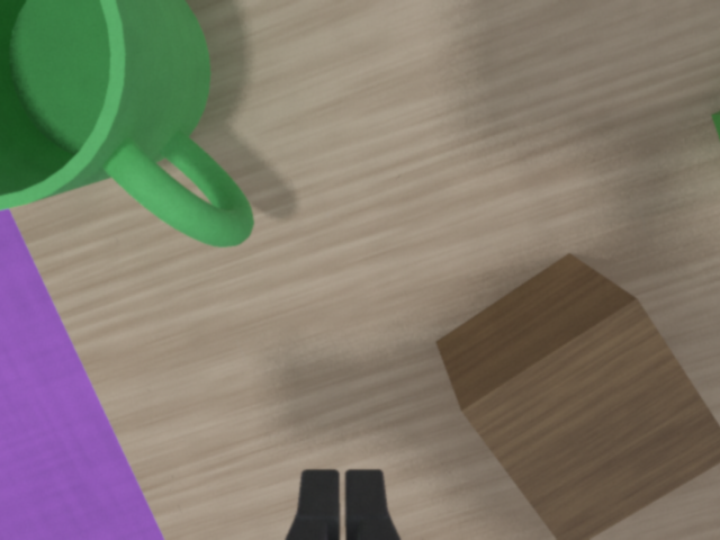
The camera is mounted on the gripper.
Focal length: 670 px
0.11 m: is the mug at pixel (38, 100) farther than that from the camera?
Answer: yes
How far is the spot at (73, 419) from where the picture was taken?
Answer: 0.251 m
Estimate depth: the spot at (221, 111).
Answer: 0.224 m
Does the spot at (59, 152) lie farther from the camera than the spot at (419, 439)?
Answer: no
